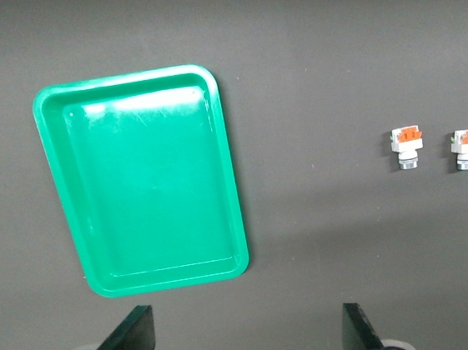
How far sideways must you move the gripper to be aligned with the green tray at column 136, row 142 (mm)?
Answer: left 197 mm
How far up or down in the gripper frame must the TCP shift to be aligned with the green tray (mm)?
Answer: up 128 mm
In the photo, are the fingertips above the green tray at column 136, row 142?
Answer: no
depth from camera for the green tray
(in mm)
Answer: 499 mm
